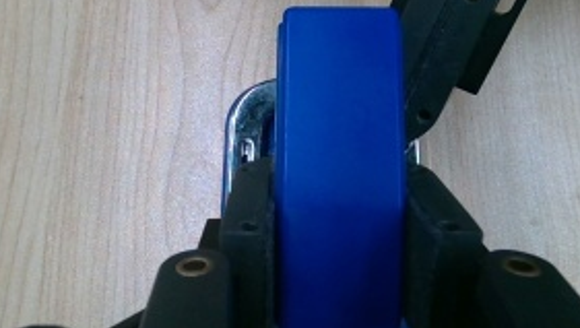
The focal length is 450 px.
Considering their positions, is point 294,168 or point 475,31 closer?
point 294,168

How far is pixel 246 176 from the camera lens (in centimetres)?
8.8

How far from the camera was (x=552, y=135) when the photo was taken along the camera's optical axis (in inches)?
5.66

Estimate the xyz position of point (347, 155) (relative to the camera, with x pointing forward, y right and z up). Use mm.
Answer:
(75, 10, 1)

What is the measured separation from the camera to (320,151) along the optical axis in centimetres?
7.5

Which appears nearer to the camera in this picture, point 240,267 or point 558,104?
point 240,267

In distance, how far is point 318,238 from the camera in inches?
2.98

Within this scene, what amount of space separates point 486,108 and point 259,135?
8.0 centimetres

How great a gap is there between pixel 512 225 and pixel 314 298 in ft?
0.291

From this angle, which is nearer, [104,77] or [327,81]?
[327,81]

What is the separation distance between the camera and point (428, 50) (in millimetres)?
109

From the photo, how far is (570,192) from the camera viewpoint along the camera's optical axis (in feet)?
0.458

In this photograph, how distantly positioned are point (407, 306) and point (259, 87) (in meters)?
0.065

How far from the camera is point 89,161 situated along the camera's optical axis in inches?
5.47

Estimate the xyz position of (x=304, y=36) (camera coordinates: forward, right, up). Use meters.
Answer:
(0.078, 0.002, 0.022)

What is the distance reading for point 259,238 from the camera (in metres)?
0.068

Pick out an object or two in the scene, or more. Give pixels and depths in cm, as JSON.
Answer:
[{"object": "blue stapler", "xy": [339, 178], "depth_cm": 7.5}]

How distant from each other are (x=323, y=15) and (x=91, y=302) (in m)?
0.105
